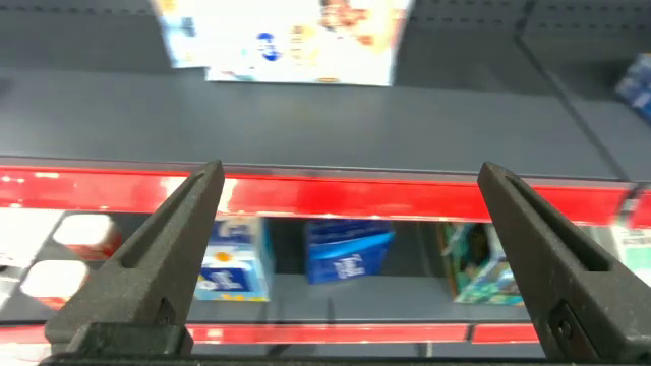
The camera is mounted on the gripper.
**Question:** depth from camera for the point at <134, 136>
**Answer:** Approximately 316 millimeters.

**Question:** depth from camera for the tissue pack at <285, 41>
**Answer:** Approximately 337 millimeters.

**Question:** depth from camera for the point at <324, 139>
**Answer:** Approximately 325 millimeters.

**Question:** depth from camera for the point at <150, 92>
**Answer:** Approximately 361 millimeters.

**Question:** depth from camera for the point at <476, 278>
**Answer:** Approximately 564 millimeters.

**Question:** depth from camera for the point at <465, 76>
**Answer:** Approximately 413 millimeters.

